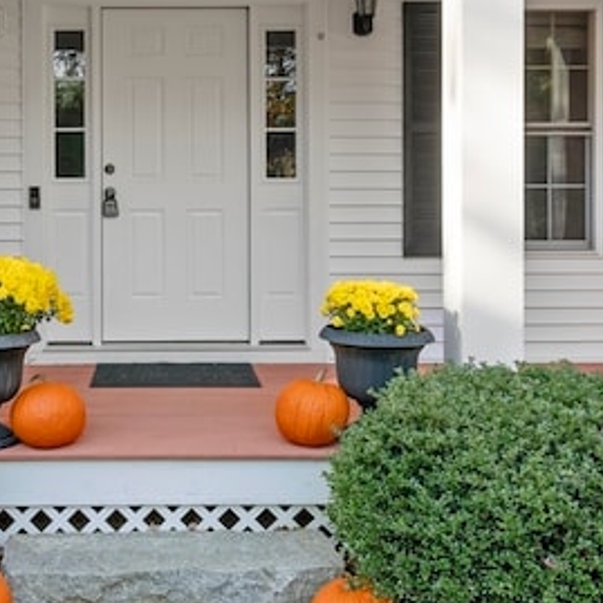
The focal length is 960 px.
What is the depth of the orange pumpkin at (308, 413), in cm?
365.6
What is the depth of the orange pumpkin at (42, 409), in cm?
364.3
